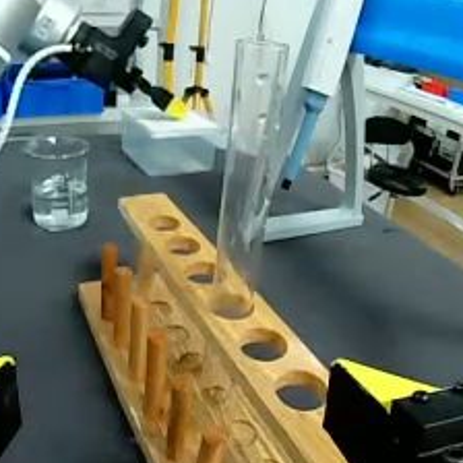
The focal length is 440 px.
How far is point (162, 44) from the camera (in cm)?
172.2
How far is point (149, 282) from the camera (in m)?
0.323
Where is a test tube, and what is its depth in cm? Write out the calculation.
Location: (253, 164)
Endpoints: (223, 176), (276, 182)
Size in the image = sqrt((276 - 223)^2 + (182 - 176)^2) = 53 px
Physical size ≈ 2.3 cm
Depth = focal length * physical size / size in the image = 440 * 2.3 / 53 = 19.1 cm
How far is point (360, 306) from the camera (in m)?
0.347
